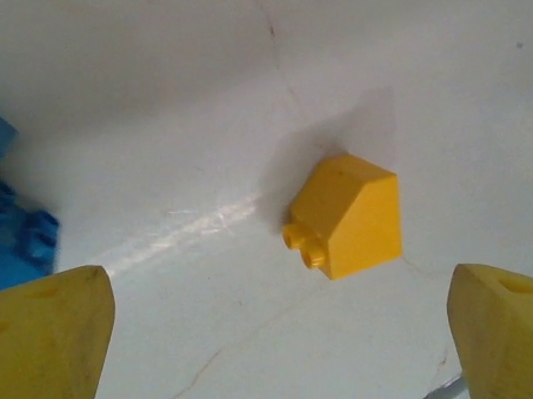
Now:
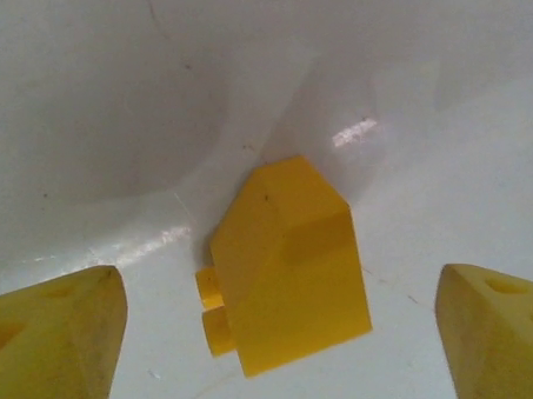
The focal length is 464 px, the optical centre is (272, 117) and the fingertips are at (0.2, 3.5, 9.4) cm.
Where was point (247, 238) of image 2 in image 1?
[329, 198]
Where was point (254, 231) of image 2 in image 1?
[334, 193]
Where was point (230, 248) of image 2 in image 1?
[313, 206]
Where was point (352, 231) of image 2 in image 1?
[396, 190]
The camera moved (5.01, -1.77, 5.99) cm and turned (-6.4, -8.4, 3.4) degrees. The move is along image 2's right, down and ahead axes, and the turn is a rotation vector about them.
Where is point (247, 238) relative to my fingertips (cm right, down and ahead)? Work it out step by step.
In image 1: (329, 198)
Lens distortion: small
With the camera's turn undone = (329, 198) rotated by (6.4, 8.4, -3.4) degrees = (402, 141)
Shift in x = 402 - 247 = 155 px
Pixels from centre = 402 - 272 = 130 px
Depth = (focal length * move right - pixels from centre * move ahead) / shift = (464 * 5.01 - 130 * 5.99) / 155 = (2324.64 - 778.7) / 155 = 1545.94 / 155 = 10.0 cm
Right of the camera = (x - centre x) * depth / focal length = (247 - 272) * 10.0 / 464 = -0.5 cm
Down from the camera = (y - centre y) * depth / focal length = (238 - 117) * 10.0 / 464 = 2.6 cm
From the fingertips = (right, down, depth) - fingertips = (-0.5, 2.6, 10.0) - (0.2, 3.5, 9.4) = (-0.7, -0.9, 0.6) cm
If I closed now, would that point be between the fingertips? maybe
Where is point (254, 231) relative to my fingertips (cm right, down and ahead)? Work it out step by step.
In image 1: (334, 193)
Lens distortion: small
With the camera's turn undone = (334, 193) rotated by (6.4, 8.4, -3.4) degrees = (407, 136)
Shift in x = 407 - 254 = 153 px
Pixels from centre = 407 - 272 = 135 px
Depth = (focal length * move right - pixels from centre * move ahead) / shift = (464 * 5.01 - 135 * 5.99) / 153 = (2324.64 - 808.65) / 153 = 1515.99 / 153 = 9.9 cm
Right of the camera = (x - centre x) * depth / focal length = (254 - 272) * 9.9 / 464 = -0.4 cm
Down from the camera = (y - centre y) * depth / focal length = (231 - 117) * 9.9 / 464 = 2.4 cm
From the fingertips = (right, down, depth) - fingertips = (-0.4, 2.4, 9.9) - (0.2, 3.5, 9.4) = (-0.6, -1.1, 0.5) cm
If I closed now, would that point be between the fingertips? maybe
